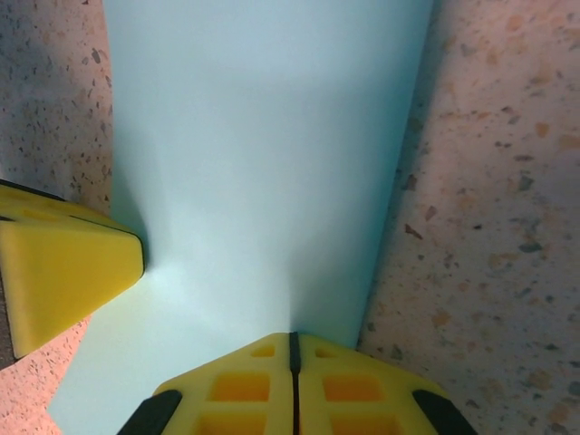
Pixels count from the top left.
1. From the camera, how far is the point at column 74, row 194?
0.13 m.
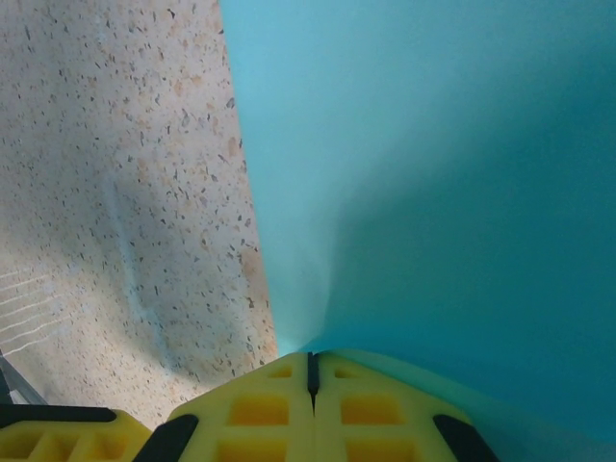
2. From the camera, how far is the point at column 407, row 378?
0.09 m.
